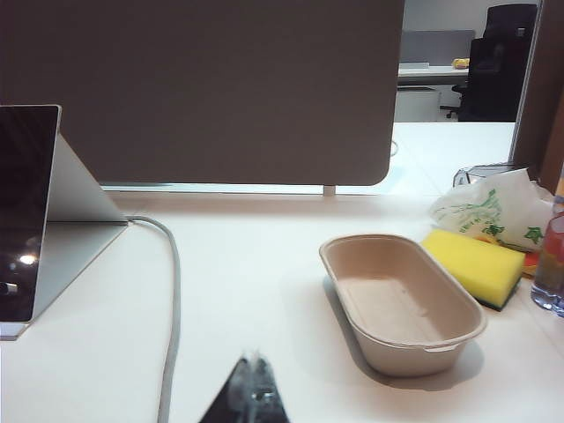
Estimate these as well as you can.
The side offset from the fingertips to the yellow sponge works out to twenty centimetres right.
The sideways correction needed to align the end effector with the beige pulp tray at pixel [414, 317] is thirteen centimetres right.
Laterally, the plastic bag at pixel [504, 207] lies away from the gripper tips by twenty-five centimetres right.
